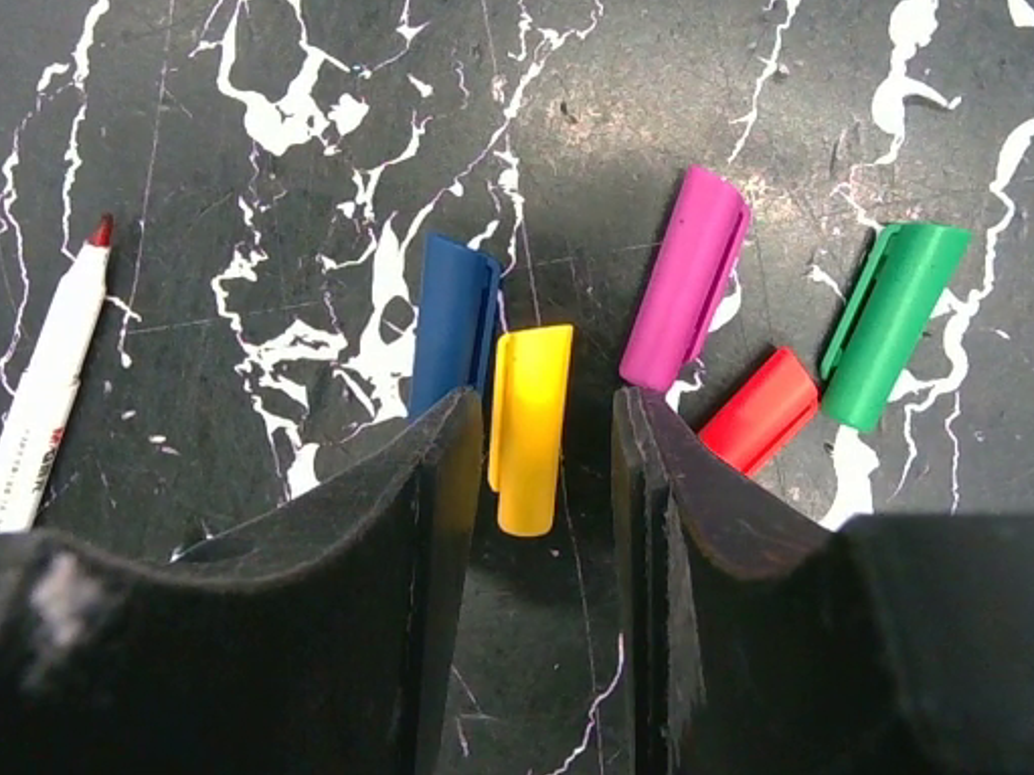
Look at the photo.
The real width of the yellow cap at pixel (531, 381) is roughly 1.3 cm.
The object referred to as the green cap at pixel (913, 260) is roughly 4.0 cm long.
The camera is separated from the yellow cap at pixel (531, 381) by 15.1 cm.
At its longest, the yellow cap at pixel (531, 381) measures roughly 4.0 cm.
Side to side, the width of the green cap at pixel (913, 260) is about 1.4 cm.
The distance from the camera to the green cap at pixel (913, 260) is 14.5 cm.
